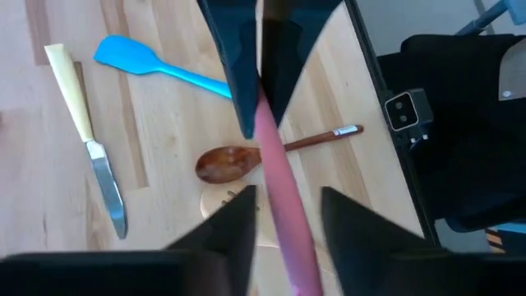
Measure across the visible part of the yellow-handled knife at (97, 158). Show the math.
Real span ≈ 21.3 cm
Edges: (54, 44), (126, 234)
Apparent span = √((126 - 54)² + (234 - 44)²) = 203 px
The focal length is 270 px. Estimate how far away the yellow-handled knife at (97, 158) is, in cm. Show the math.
Depth = focal length · real span / apparent span = 270 · 21.3 / 203 = 28.3 cm
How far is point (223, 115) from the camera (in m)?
0.32
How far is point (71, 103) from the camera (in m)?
0.28
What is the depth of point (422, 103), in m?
0.33
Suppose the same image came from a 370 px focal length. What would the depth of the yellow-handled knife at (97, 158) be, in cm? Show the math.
Depth = focal length · real span / apparent span = 370 · 21.3 / 203 = 38.8 cm
